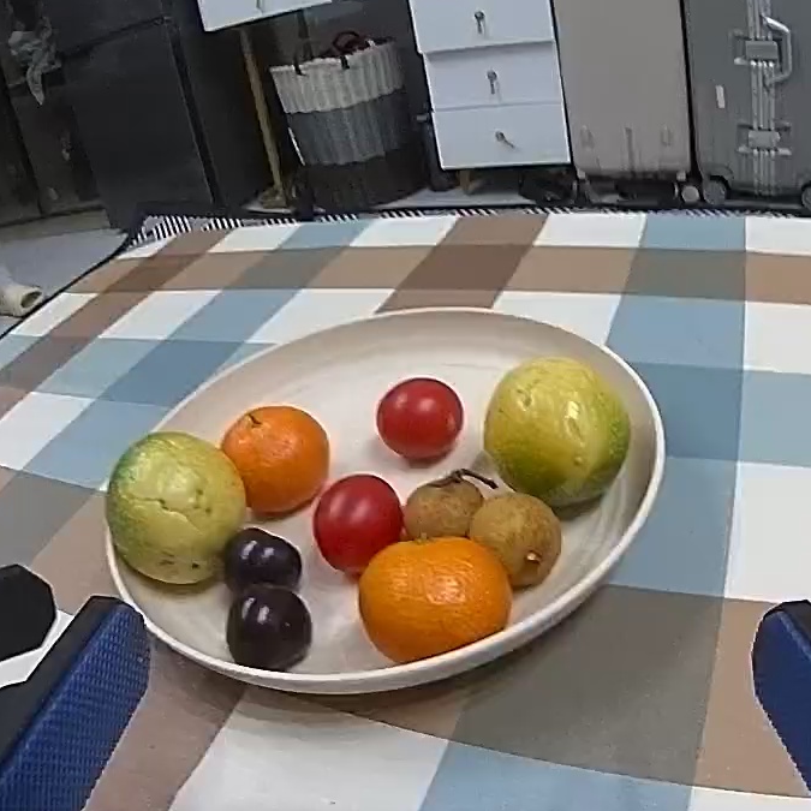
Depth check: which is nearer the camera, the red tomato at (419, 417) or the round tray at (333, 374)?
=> Of the round tray at (333, 374) and the red tomato at (419, 417), the one nearer the lens is the red tomato.
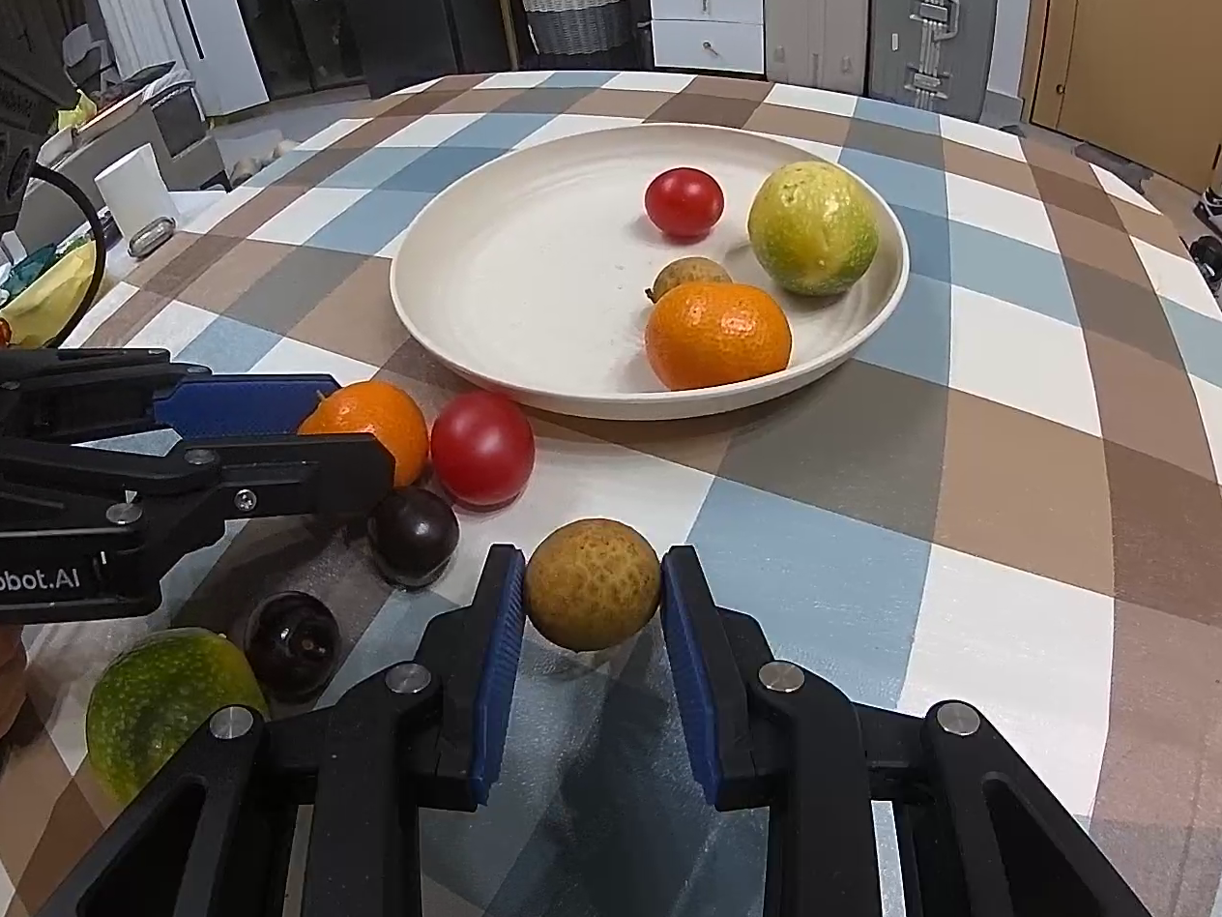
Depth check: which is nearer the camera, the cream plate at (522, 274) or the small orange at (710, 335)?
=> Of the small orange at (710, 335) and the cream plate at (522, 274), the one nearer the lens is the small orange.
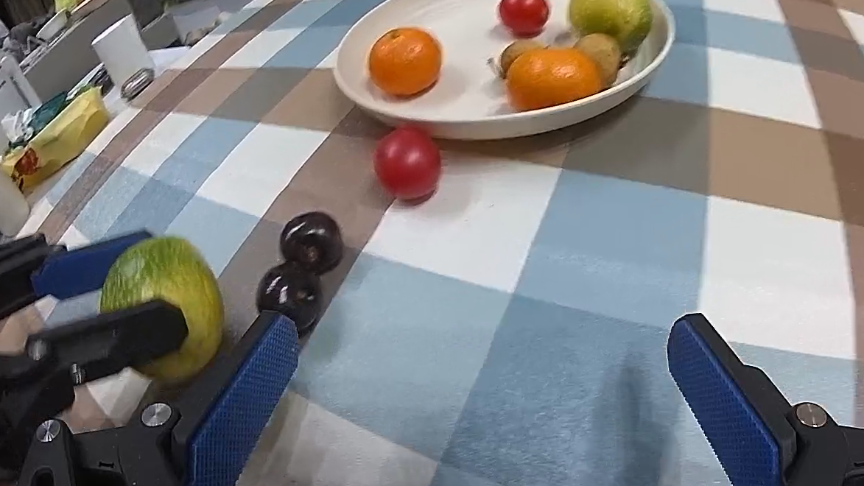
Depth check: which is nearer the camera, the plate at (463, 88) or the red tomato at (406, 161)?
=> Of the red tomato at (406, 161) and the plate at (463, 88), the one nearer the lens is the red tomato.
